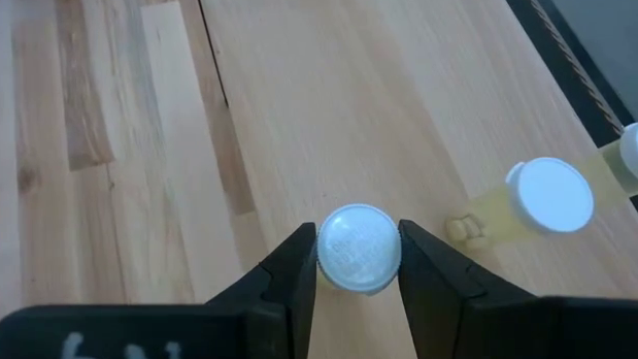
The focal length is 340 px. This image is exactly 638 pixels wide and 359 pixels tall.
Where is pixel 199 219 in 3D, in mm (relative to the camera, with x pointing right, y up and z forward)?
(-109, -36, 304)

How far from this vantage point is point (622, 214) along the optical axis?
17.7cm

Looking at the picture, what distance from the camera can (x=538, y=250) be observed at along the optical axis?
16.7 cm

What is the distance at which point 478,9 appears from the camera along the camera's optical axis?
0.716ft

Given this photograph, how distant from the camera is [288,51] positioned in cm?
19.5

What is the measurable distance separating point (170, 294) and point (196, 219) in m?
0.067

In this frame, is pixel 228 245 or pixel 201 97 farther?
pixel 201 97

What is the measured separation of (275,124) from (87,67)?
0.290 metres

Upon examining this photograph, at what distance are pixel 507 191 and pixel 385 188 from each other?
6.3cm

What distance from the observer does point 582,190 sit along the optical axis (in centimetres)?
11.2

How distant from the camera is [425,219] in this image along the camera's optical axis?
0.550 feet

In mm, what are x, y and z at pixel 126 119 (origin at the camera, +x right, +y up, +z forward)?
(-192, 60, 331)

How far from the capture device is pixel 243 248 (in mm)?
299

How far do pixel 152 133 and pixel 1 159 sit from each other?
0.134m

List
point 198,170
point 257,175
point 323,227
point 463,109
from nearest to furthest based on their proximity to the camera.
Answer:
point 323,227 < point 257,175 < point 463,109 < point 198,170

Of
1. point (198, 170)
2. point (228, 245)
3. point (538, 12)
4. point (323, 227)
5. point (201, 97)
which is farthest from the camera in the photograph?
point (538, 12)

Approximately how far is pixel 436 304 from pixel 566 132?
17.6 cm

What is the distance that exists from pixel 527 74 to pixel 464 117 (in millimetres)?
56

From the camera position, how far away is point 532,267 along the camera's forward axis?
0.537ft

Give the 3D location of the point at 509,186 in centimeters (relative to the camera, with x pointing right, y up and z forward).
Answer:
(6.6, -0.2, 11.6)

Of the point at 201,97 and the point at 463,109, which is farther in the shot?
the point at 201,97

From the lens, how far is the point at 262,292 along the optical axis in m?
0.062

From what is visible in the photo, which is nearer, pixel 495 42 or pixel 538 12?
pixel 495 42
